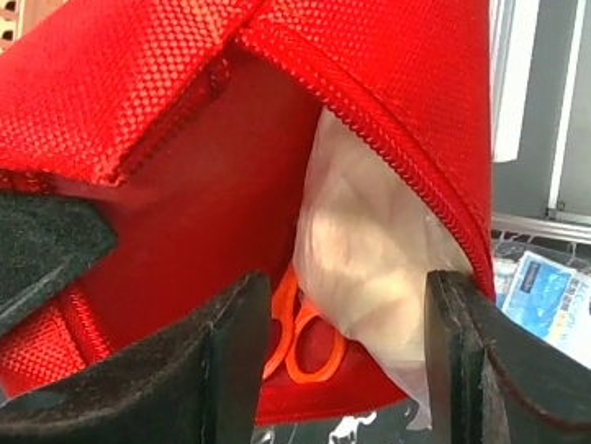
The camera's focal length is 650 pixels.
Comparing the surface at (48, 403) with the surface at (49, 289), the object at greater depth is the surface at (49, 289).
Measured point to point, the surface at (49, 289) and the surface at (472, 238) are 8.6 cm apart.
In camera coordinates, the surface at (444, 331) has a depth of 11.4 cm.
The distance between the lens and the surface at (395, 144) is 10.9 cm.
The camera is separated from the surface at (472, 238) by 12.3 cm.
